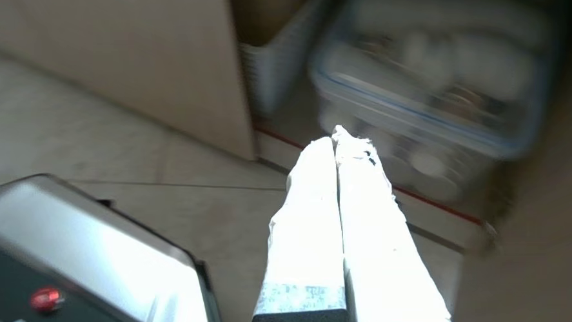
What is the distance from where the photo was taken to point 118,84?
2.525ft

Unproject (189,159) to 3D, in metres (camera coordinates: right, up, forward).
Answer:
(-0.192, 0.004, 0.846)

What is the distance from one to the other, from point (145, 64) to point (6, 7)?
0.910 feet

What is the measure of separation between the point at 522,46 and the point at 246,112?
16.39 inches

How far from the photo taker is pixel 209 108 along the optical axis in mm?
673

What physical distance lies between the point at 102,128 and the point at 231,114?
0.375 metres

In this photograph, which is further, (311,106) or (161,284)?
(311,106)

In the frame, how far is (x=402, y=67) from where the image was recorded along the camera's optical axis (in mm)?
587

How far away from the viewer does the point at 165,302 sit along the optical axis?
1.568 feet

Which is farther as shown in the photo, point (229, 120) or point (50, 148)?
point (50, 148)

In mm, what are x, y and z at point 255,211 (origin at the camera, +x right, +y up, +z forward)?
(-57, -96, 793)

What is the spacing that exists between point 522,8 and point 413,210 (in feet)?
1.147

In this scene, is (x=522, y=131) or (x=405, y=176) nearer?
(x=522, y=131)

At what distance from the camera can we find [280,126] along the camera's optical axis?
764mm

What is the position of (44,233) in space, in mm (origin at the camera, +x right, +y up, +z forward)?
(-297, -89, 517)

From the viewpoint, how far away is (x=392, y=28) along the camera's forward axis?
2.120ft

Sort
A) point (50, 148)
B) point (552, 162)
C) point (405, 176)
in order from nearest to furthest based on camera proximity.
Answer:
1. point (552, 162)
2. point (405, 176)
3. point (50, 148)

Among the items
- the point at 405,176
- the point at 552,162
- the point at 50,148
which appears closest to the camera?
the point at 552,162

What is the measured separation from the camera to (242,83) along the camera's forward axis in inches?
22.27

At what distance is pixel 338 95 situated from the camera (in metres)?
0.559

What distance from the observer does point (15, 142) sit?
2.856ft

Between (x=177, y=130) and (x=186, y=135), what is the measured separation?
23 millimetres

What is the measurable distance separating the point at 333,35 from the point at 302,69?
17.4cm
